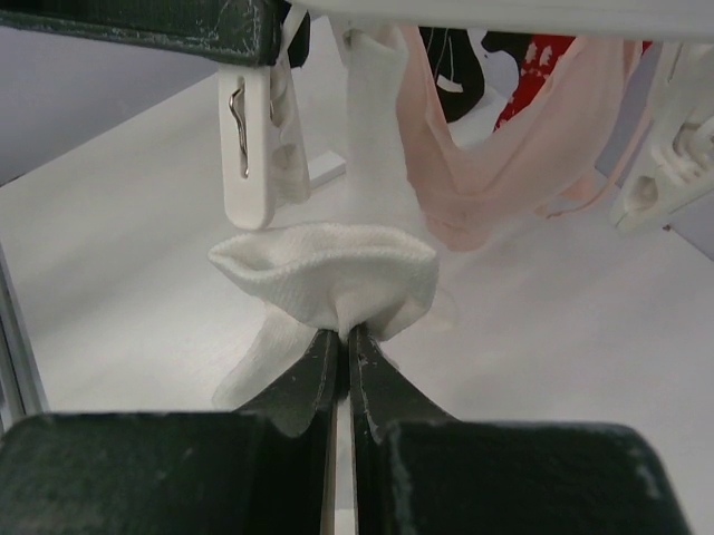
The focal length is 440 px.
Input: Under 200 mm from the camera, the bunched white sock at 324,273? Return a boolean.
Output: True
Input: Who is nearer to the camera, the dangling white clip at 251,145 or the point at 67,322? Reply in plain English.
Output: From the camera's viewpoint, the closer of the dangling white clip at 251,145 and the point at 67,322 is the dangling white clip at 251,145.
Input: Find the depth of the point at 269,399. (Unit: mm) Reply in plain English.
Output: From the lens, the point at 269,399 is about 81 mm away.
Input: Report the point-to-point distance between the bunched white sock at 324,273 and the point at 283,417. (Unit: mm) Reply in plain English.
Output: The distance separating the bunched white sock at 324,273 and the point at 283,417 is roughly 56 mm.
Input: how far is the point at 466,389 from the dangling white clip at 251,145 in real life
(Unit: mm) Reply in plain English.
Output: In the real scene, the dangling white clip at 251,145 and the point at 466,389 are separated by 395 mm, point to point.
Input: how far away is the point at 358,288 from the camera in this shot
(Unit: mm) Reply in plain English.
Output: The point at 358,288 has a depth from the camera of 128 mm.
